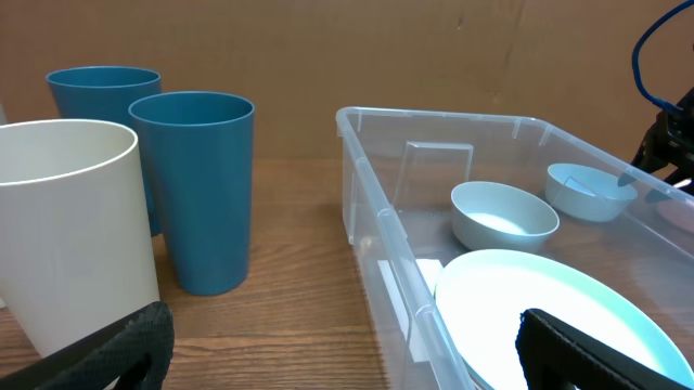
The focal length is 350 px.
in this photo, which way does the cream cup at <65, 226> have to slide to end up at the blue cup at <201, 185>: right or left?
right
to bring the blue cup at <201, 185> to the cream cup at <65, 226>, closer to camera or farther from camera?
closer
